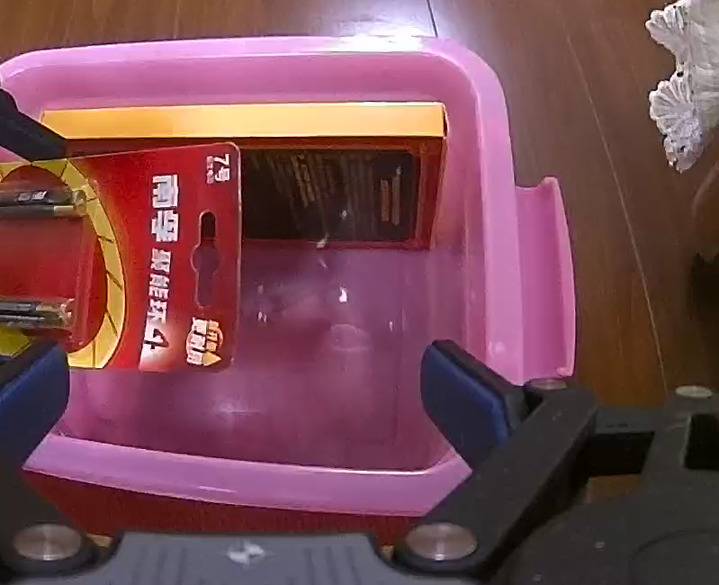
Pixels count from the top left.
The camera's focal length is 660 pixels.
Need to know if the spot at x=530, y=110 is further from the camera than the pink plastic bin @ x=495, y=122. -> Yes.
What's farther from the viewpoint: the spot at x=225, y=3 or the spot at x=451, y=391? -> The spot at x=225, y=3.
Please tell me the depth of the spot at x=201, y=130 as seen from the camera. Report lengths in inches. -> 10.1 inches.
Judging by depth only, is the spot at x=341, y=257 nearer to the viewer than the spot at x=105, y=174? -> No.
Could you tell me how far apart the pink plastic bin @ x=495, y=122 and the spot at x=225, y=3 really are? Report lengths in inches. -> 23.1 inches.
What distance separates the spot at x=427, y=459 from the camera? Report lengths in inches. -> 12.3 inches.
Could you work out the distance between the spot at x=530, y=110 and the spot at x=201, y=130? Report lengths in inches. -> 18.1 inches.
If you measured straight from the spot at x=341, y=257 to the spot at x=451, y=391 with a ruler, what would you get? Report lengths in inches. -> 9.5 inches.
